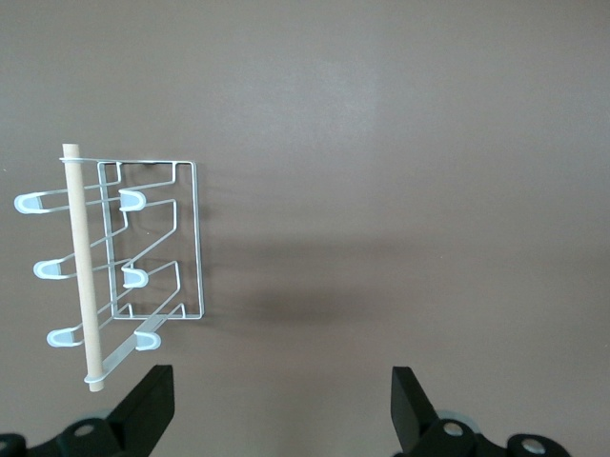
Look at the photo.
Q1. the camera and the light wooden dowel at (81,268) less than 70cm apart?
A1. yep

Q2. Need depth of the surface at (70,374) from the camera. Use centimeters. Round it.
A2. ~56cm

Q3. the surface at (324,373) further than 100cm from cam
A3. nope

